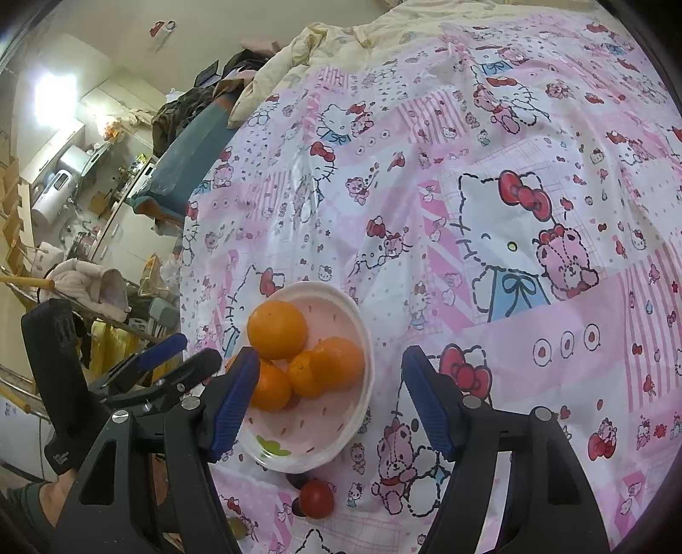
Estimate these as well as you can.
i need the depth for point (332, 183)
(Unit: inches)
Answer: 12.8
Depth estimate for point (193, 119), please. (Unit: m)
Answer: 0.569
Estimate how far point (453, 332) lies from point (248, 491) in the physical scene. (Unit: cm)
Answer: 27.8
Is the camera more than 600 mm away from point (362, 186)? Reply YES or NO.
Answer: NO
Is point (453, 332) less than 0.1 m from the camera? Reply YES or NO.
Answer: NO
